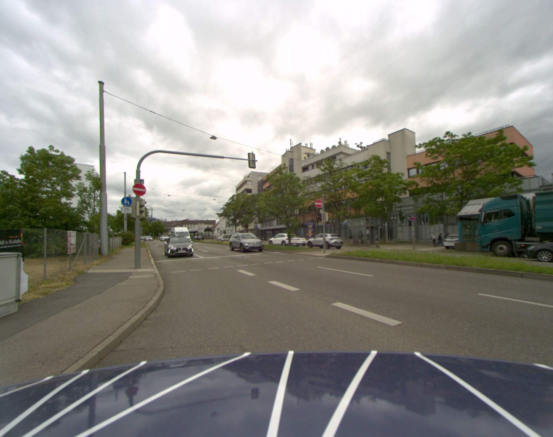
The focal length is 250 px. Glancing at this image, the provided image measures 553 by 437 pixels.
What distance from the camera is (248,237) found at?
22.1 meters

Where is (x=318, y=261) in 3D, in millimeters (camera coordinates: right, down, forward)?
(2417, 2387, 13439)

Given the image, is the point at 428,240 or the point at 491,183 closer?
the point at 491,183

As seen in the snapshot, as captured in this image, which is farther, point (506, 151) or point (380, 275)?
point (506, 151)

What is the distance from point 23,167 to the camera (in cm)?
1610

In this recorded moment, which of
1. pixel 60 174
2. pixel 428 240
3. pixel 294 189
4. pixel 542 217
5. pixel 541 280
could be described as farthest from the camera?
pixel 428 240

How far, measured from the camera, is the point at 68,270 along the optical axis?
1109cm

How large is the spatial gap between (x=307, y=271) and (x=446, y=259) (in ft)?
20.0

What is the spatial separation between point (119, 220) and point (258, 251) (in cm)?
3327

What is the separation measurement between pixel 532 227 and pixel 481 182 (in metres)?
13.8

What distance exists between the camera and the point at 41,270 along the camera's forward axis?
7479mm

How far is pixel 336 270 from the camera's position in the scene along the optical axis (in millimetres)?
9820

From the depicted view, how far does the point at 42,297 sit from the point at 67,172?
42.7ft

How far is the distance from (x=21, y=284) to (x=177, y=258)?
13.5m

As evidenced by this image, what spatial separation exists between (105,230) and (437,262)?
18935mm

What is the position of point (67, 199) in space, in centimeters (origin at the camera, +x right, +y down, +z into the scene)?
(-1360, -120, 1720)

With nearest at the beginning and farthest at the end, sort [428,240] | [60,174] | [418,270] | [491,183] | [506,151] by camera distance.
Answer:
[418,270] → [60,174] → [506,151] → [491,183] → [428,240]

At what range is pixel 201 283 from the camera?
28.2 feet

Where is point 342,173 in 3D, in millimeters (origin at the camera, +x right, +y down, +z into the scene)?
(9988, -6530, 35710)

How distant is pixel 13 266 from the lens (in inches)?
193

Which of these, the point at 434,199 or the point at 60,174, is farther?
the point at 434,199

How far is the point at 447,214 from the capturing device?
3044 centimetres

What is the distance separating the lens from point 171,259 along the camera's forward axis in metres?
17.1
